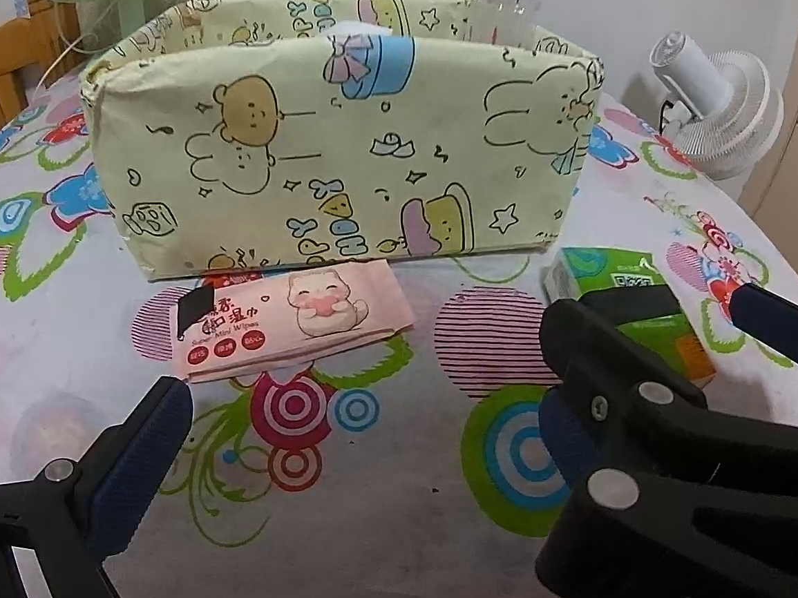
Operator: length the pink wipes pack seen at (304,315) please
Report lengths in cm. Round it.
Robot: 9cm
